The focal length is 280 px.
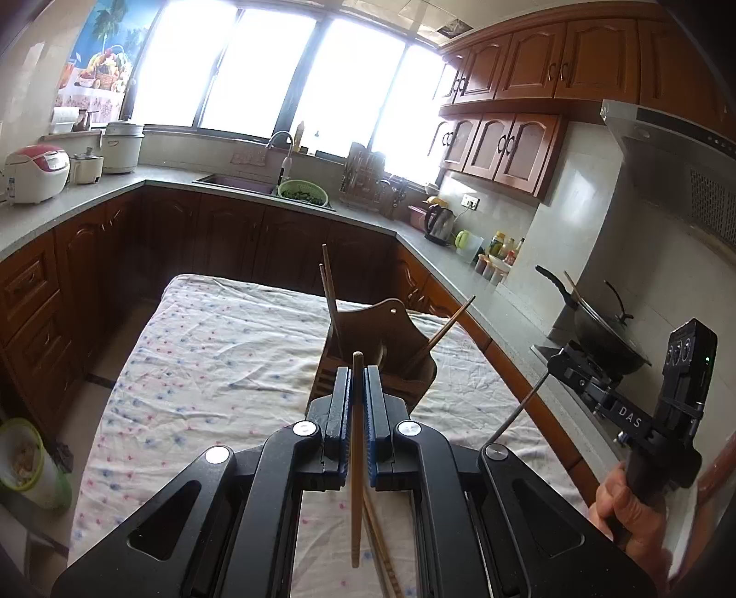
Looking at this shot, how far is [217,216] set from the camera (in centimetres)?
127.8

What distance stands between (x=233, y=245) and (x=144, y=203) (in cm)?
57.7

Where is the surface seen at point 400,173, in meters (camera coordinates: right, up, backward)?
(0.370, 1.014, -2.067)

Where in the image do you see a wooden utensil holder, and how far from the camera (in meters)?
[391, 341], 0.388 meters

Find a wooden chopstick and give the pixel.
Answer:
(355, 460)

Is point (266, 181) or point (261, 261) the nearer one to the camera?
point (261, 261)

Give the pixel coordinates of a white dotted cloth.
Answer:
[207,350]

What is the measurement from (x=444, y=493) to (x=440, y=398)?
0.498 meters

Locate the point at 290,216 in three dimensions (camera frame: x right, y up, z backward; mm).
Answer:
(-318, 431, -1366)

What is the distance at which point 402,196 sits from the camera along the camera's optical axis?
1774 mm

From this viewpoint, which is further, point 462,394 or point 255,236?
point 255,236

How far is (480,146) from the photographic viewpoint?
130.9cm

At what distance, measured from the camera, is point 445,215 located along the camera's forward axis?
62.84 inches

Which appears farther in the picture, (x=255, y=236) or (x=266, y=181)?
(x=266, y=181)

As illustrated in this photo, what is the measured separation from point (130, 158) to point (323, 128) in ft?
4.411

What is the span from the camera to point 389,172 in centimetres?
200.6

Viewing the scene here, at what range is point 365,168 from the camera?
1.693 m

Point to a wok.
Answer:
(598,331)

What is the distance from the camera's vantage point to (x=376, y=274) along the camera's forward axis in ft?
5.318

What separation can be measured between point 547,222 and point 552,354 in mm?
566

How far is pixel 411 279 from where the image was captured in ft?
4.277
